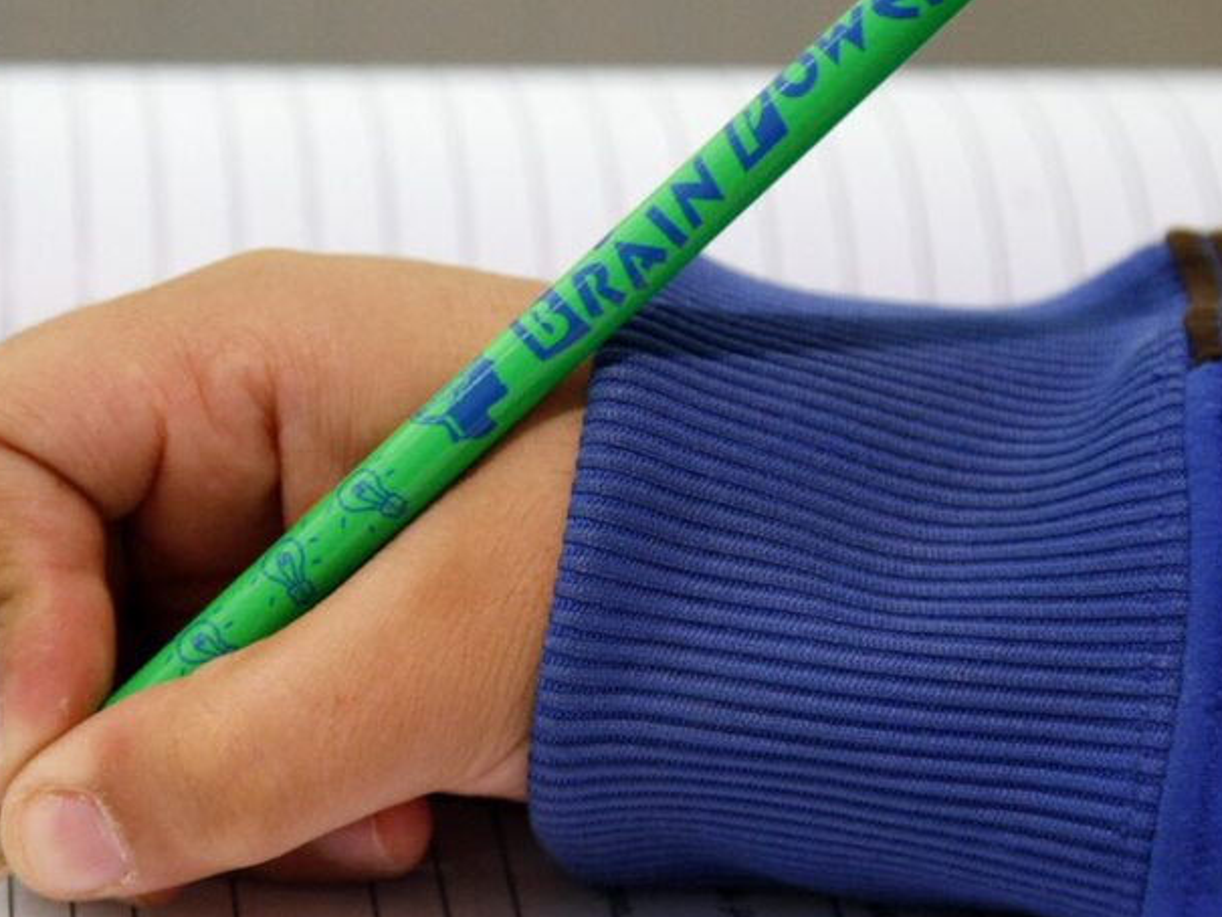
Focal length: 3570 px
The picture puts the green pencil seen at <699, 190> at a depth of 34 cm.
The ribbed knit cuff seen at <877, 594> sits 35 cm from the camera.
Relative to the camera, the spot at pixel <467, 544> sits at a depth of 35 cm.
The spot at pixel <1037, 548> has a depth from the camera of 35 cm.
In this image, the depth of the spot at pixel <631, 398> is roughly 35 cm.
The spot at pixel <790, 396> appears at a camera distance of 36 cm.
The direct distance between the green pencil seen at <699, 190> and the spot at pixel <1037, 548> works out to 5 cm.
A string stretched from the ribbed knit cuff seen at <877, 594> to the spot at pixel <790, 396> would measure 2 cm.
